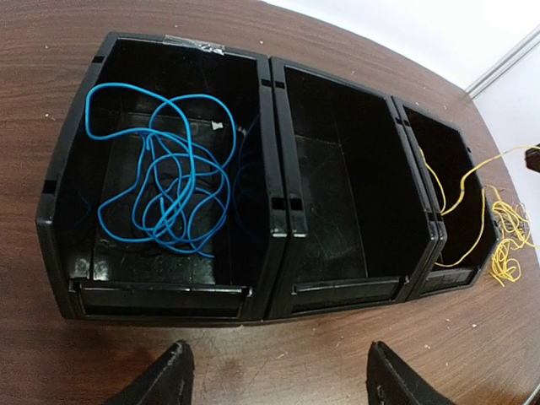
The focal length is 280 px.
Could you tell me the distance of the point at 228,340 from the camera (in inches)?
7.01

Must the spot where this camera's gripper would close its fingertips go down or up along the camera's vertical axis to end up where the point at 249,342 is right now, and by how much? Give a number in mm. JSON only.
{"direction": "down", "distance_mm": 38}

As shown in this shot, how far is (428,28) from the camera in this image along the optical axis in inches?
18.27

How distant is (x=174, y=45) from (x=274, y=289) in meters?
0.172

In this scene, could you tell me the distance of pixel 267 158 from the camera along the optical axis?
0.154 m

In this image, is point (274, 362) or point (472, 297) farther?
point (472, 297)

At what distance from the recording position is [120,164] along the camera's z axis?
0.196 meters

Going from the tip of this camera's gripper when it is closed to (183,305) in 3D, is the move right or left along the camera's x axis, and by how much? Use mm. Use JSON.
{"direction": "left", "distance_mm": 52}

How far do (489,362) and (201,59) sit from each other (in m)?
0.460

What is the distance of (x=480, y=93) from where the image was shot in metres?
0.621

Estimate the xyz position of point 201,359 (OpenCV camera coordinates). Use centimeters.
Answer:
(-5.0, 9.8, 16.6)

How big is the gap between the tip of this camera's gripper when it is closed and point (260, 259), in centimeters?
6.3

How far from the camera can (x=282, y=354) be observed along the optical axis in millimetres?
187

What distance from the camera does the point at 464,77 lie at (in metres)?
0.591

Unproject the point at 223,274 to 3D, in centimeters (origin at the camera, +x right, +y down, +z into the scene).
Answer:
(-3.8, 4.5, 19.6)

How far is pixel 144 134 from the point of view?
0.210 metres

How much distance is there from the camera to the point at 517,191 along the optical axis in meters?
0.507

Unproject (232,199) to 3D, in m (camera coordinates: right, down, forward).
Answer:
(-0.034, -0.009, 0.214)

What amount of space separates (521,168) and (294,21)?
24.48 inches

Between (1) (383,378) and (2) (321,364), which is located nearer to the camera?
(1) (383,378)

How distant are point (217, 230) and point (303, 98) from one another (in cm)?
13.0

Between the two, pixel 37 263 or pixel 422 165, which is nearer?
pixel 37 263

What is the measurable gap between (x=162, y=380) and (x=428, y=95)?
0.576 m

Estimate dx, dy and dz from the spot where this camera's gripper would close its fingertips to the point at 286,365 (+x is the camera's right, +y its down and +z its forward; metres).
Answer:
(0.005, 0.059, 0.092)

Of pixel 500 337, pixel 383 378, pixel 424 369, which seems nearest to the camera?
pixel 383 378

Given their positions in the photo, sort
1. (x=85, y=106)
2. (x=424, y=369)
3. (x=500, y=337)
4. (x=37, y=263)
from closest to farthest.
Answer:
(x=85, y=106) < (x=37, y=263) < (x=424, y=369) < (x=500, y=337)

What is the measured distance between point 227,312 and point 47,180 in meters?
0.119
